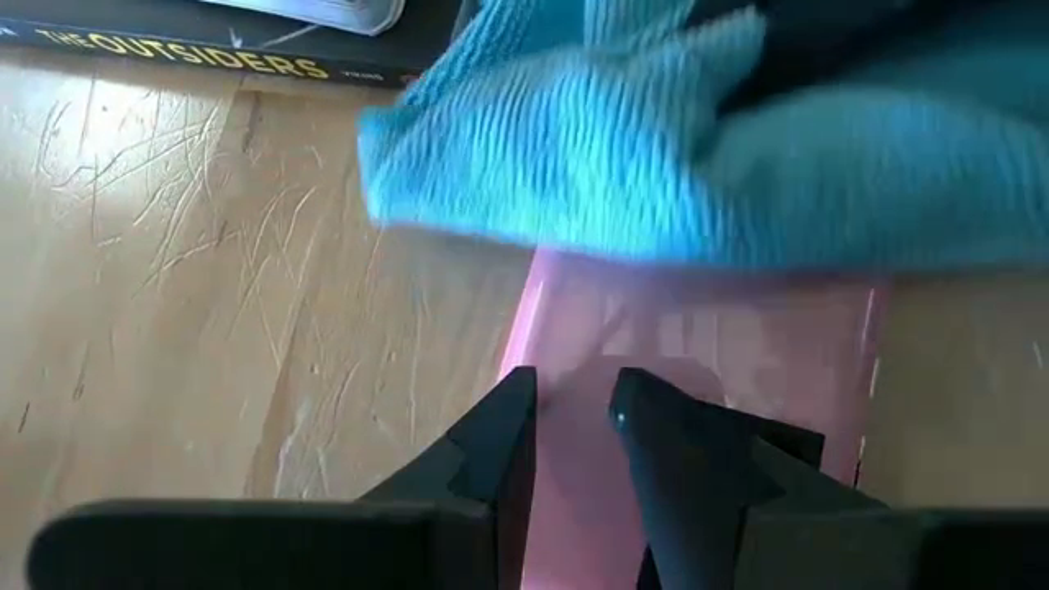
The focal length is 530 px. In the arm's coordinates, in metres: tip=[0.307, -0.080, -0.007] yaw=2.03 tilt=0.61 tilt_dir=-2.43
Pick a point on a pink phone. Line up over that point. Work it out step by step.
Pink phone: at (689, 351)
Going straight down, the gripper lands at: (577, 391)
Offset right in the image ≈ 0.023 m
Offset up in the image ≈ 0.008 m
Image right, in the arm's axes = (cos(yaw), sin(yaw)) = (cos(2.03), sin(2.03)) = (-0.443, 0.896)
Image up, in the arm's axes = (-sin(yaw), cos(yaw)) = (-0.896, -0.443)
Move = offset right × image right + offset up × image up = 0.023 × (-0.443, 0.896) + 0.008 × (-0.896, -0.443) = (-0.017, 0.017) m
Target = tip + move = (0.307, -0.080) + (-0.017, 0.017) = (0.290, -0.063) m
Length of the move = √((-0.017)² + 0.017²) = 0.024 m
Lined up before the move (within 0.02 m)? 0.024 ≥ 0.02, so no
